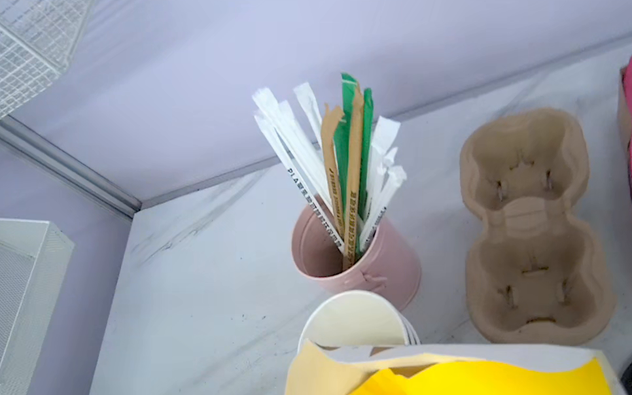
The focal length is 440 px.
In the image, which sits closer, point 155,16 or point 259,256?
point 155,16

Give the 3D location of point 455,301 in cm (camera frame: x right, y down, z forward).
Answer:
(13.8, 9.9, 43.2)

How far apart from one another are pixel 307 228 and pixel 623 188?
29.2 centimetres

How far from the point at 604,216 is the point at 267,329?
1.232 ft

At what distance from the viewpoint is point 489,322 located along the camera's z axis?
0.361m

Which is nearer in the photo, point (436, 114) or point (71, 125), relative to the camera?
point (436, 114)

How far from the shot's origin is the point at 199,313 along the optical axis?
2.006ft

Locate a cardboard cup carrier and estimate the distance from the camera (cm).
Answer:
(533,235), 37.7 cm

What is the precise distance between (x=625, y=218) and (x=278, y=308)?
1.220ft

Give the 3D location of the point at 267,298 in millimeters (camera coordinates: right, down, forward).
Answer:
(-63, 124, 559)

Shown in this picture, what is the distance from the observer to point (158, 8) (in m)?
0.516

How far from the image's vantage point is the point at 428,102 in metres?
0.596

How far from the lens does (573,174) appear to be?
38.5 centimetres

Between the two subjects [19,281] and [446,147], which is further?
[19,281]

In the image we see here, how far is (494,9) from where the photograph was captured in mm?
489

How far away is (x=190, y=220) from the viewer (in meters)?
0.721

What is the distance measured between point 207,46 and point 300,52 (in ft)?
0.371

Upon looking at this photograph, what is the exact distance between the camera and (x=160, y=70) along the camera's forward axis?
1.942ft
